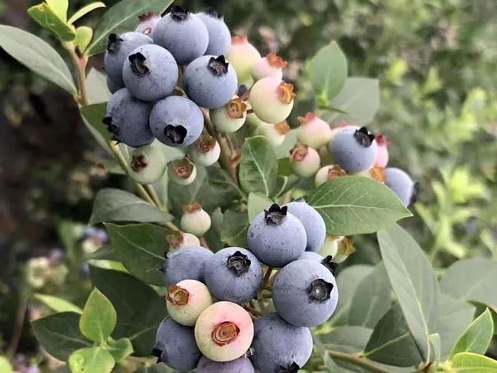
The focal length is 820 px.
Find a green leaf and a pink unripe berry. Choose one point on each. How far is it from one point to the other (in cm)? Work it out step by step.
Green leaf: at (412, 283), depth ≈ 23.9 cm
Pink unripe berry: at (224, 332), depth ≈ 18.8 cm
Gap in the image plane ≈ 5.1 cm
Depth gap = 23.9 - 18.8 = 5.1 cm
Straight-line distance = √(gap in the image plane² + depth gap²) = √(5.1² + 5.1²) = 7.2 cm
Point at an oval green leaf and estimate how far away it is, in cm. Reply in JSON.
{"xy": [357, 205], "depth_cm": 22.0}
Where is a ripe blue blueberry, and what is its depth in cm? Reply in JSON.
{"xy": [305, 293], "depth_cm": 18.9}
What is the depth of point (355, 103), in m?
0.30
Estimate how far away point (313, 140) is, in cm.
24.6
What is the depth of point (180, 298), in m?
0.19
